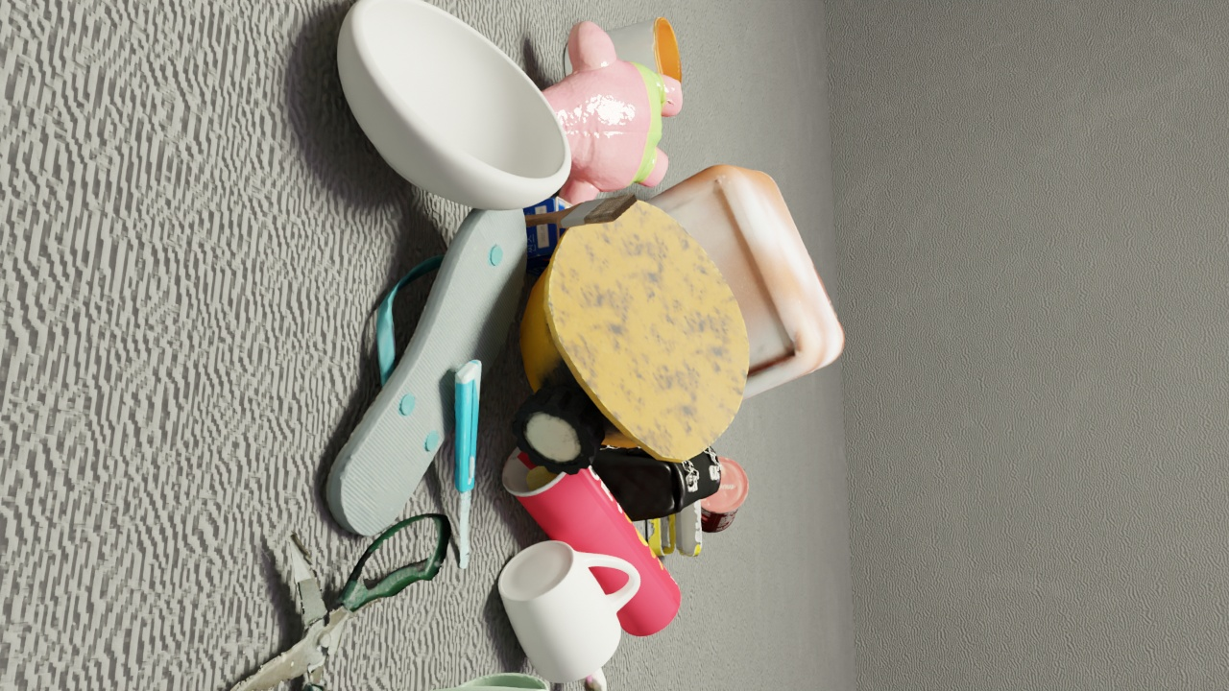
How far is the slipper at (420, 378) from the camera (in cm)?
62.1
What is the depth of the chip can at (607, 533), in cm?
78.8
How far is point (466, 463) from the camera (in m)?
0.632
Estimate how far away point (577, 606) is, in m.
0.691
